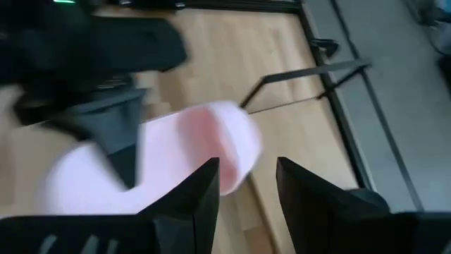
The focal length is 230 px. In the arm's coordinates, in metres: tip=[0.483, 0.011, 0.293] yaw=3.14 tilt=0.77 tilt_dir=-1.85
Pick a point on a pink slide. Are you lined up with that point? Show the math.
Pink slide: pixel (210, 130)
Going straight down, the gripper lands at: (188, 202)
Gap right in the image ~ -0.005 m (as if seen from straight overhead; perspective puts the point's pixel right of the landing spot)
Gap up in the image ~ 0.050 m
Image right, in the arm's axes = (cos(yaw), sin(yaw)) = (cos(3.14), sin(3.14)) = (-1.000, 0.002)
Image up, in the arm's axes = (-sin(yaw), cos(yaw)) = (-0.002, -1.000)
Move = gap right * image right + gap up * image up = -0.005 * (-1.000, 0.002) + 0.050 * (-0.002, -1.000) = (0.005, -0.050) m
New position = tip + move = (0.483, 0.011) + (0.005, -0.050) = (0.488, -0.039) m
Length of the move = sqrt(0.005**2 + (-0.050)**2) = 0.050 m
Lined up (within 0.02 m)? 0.050 >= 0.02, so no
